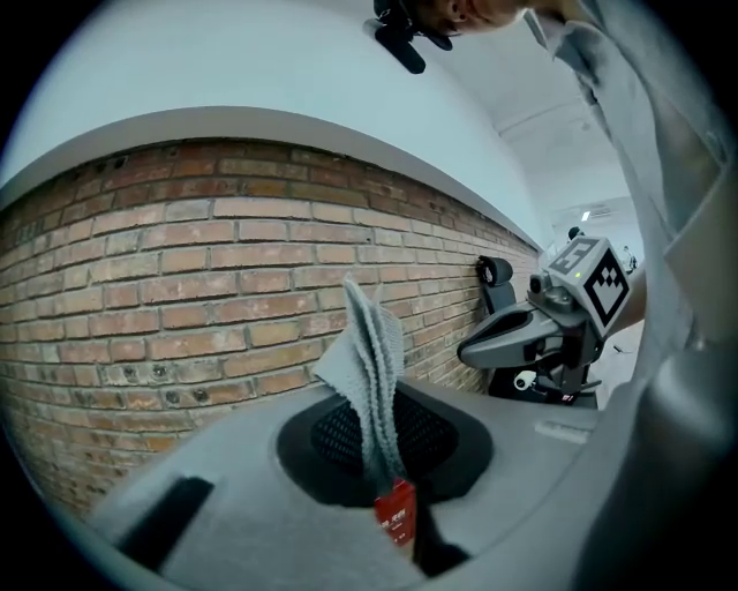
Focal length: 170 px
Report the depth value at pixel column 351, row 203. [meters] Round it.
0.48 m, roughly.
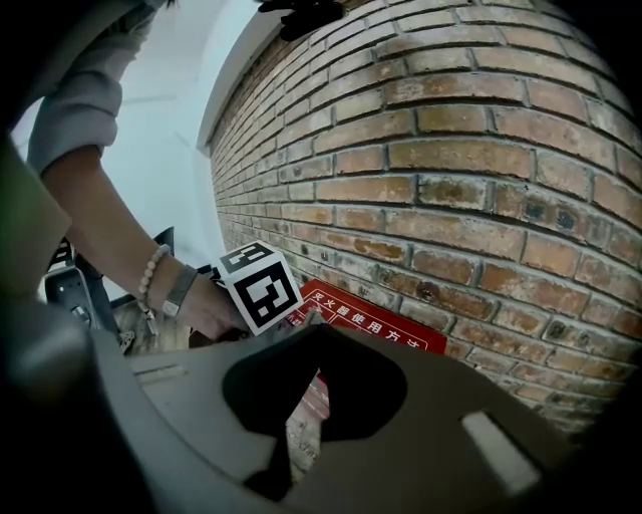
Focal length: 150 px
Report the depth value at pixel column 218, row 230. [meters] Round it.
1.46 m, roughly.
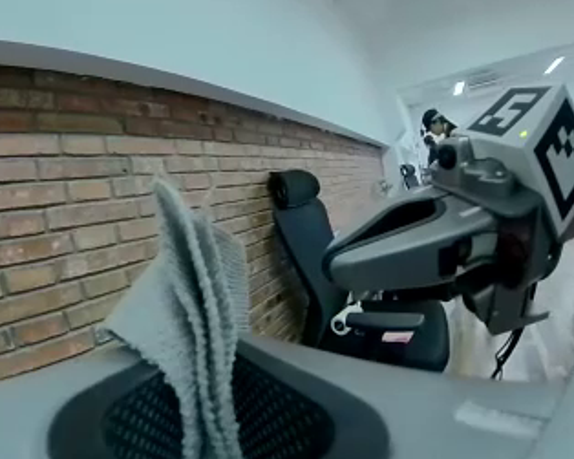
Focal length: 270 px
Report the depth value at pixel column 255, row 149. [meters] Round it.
1.14 m, roughly.
